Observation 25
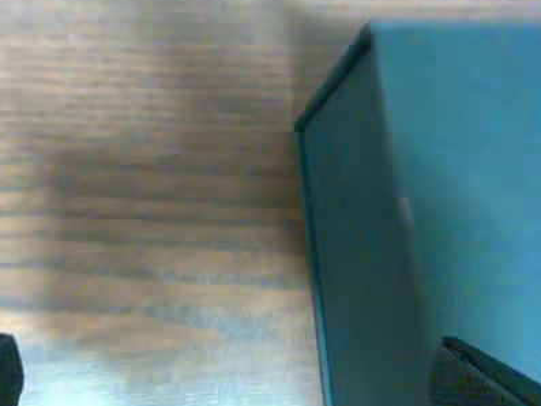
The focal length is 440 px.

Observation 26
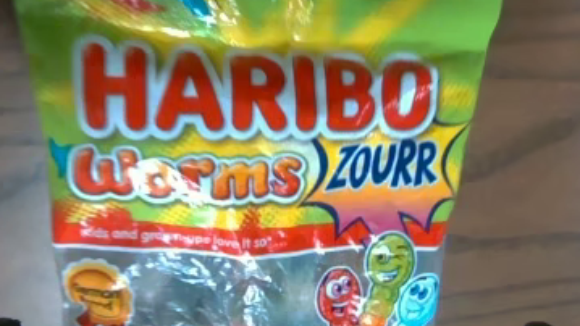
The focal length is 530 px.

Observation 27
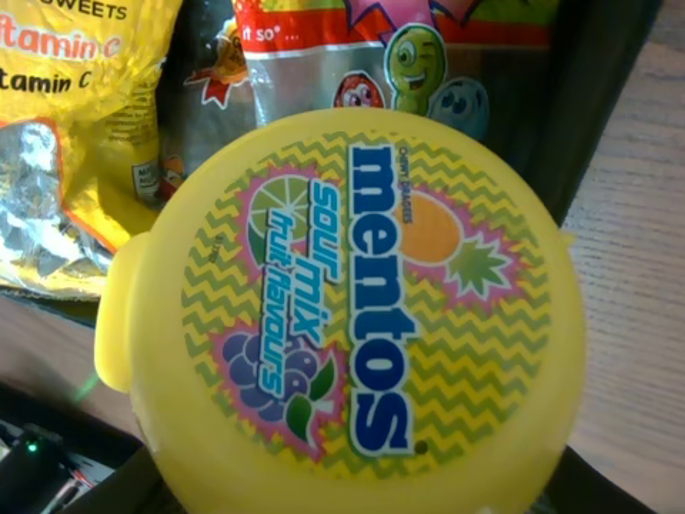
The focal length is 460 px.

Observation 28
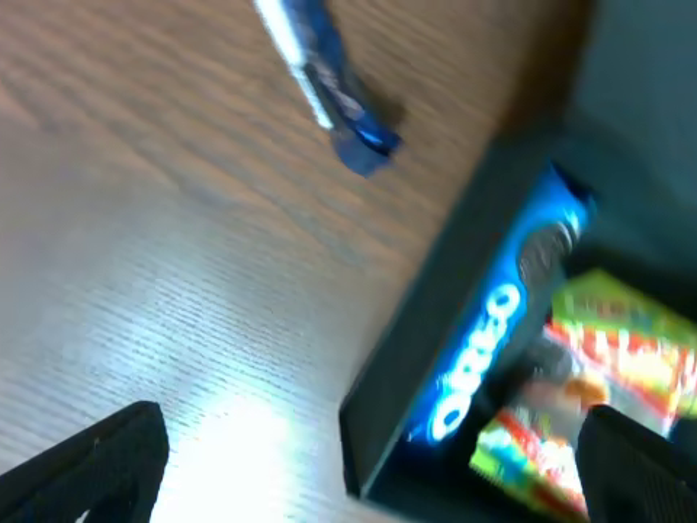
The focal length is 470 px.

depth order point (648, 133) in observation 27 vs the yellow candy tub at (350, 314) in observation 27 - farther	point (648, 133) in observation 27
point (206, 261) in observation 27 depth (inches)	2.6
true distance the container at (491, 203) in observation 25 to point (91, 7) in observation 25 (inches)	7.2
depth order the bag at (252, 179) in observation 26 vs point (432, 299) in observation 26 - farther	point (432, 299) in observation 26
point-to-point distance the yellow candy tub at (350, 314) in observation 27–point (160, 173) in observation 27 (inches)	4.5
